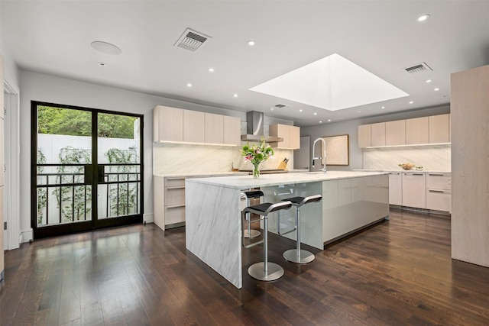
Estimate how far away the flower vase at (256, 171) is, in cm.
279.9
